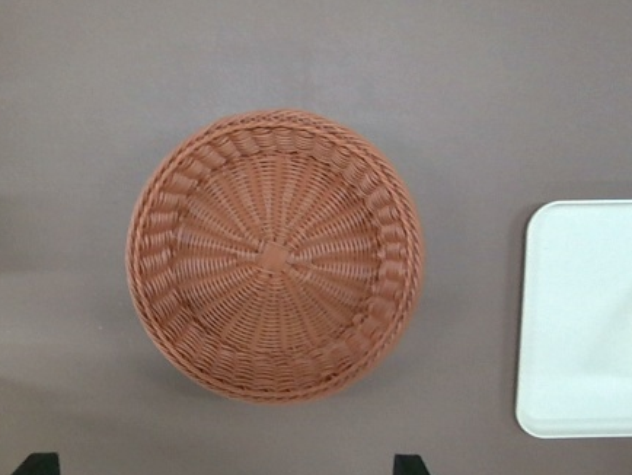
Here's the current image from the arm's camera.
how far apart the point at 353,248 and the point at 42,434
I need it in inches.
16.4 inches
Find the real distance, not the image one, between the point at 606,225 and the point at 424,348. I need it in inches.
9.2 inches
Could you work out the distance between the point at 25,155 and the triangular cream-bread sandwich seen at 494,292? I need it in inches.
The camera can't see the triangular cream-bread sandwich from here.
Point to any tray, then give the depth in inches.
577,318, 25.0 inches
